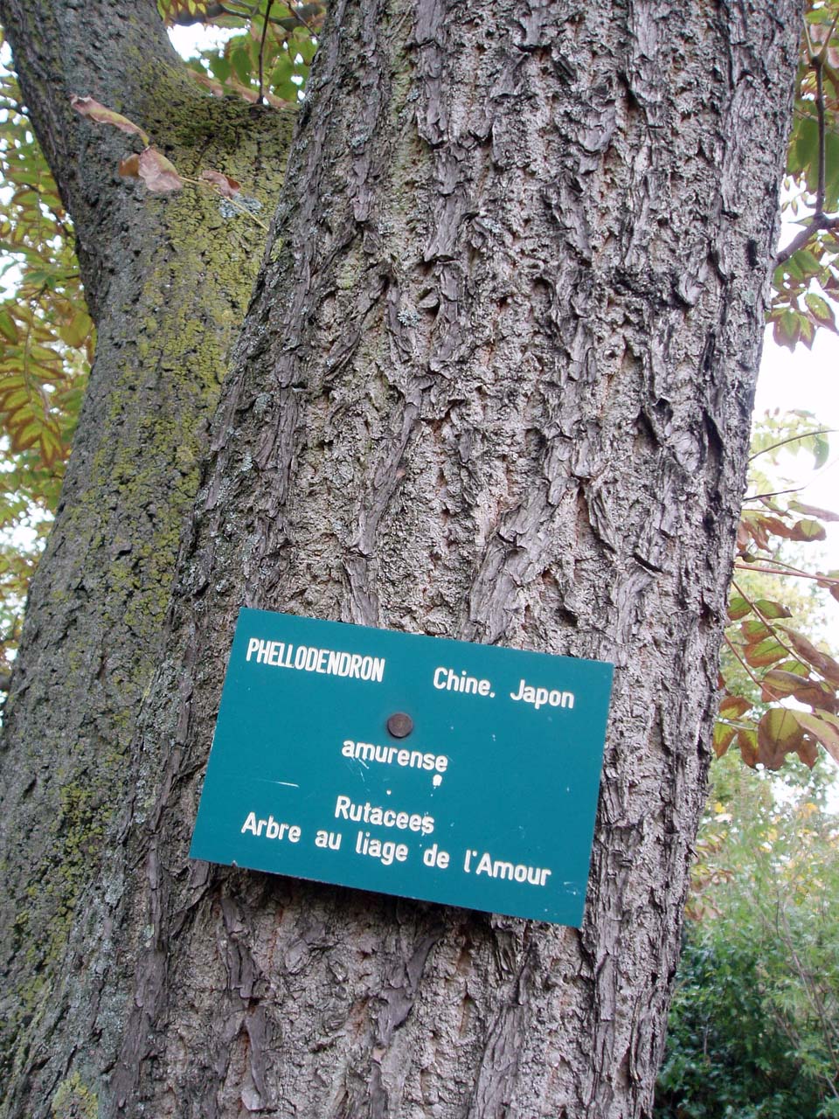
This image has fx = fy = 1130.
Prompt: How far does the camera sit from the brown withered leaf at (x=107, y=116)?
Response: 65.8 cm or so.

